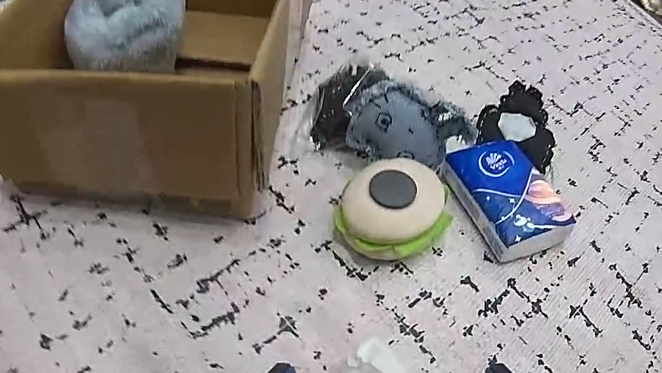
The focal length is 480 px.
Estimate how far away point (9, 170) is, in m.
0.190
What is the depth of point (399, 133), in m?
0.256
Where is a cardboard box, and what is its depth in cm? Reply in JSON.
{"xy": [191, 135], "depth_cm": 18.2}
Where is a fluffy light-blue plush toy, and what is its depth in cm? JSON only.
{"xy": [123, 22], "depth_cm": 21.7}
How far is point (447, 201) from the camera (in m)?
0.277
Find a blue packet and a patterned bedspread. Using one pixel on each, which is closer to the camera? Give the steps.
Blue packet: at (513, 205), depth ≈ 25.7 cm
Patterned bedspread: at (29, 310), depth ≈ 18.3 cm
Compare the depths: 18.3 < 25.7
Answer: patterned bedspread
